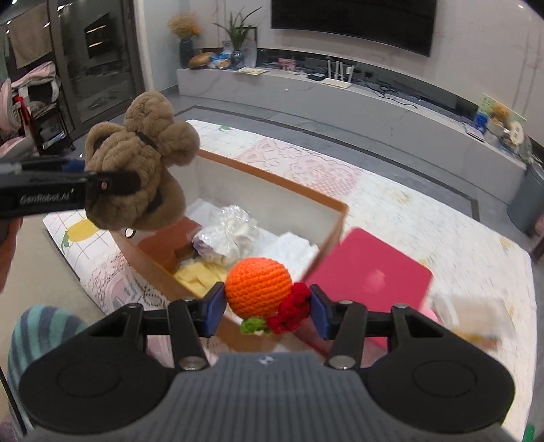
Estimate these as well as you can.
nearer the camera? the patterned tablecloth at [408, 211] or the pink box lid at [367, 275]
The pink box lid

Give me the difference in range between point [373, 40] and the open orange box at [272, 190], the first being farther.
Around 84.0 centimetres

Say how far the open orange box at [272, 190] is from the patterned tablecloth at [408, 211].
Around 31.5 centimetres

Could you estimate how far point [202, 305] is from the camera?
Around 10.1 centimetres

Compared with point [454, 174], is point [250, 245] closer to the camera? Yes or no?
Yes

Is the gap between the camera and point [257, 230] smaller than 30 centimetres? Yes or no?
No

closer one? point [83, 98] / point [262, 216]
Point [262, 216]

